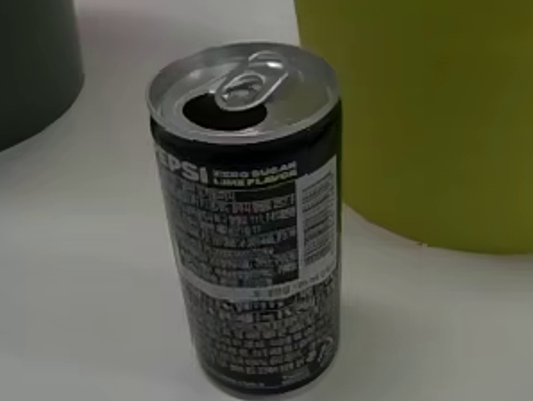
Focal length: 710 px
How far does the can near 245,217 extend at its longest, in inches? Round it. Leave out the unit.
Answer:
4
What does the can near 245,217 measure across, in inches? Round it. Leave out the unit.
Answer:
2
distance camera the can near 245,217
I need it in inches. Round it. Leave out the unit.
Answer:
7
